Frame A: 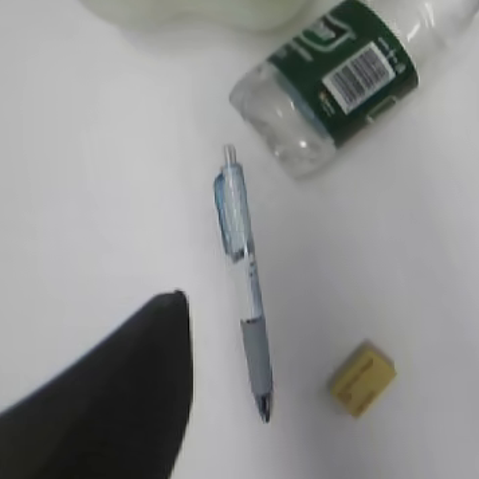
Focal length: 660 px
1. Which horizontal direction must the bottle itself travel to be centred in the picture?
left
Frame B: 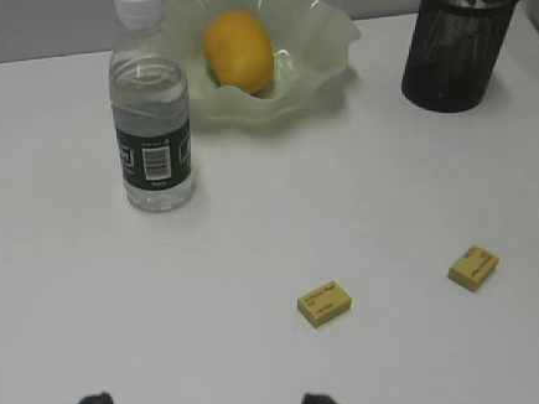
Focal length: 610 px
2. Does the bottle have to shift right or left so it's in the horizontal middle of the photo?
right
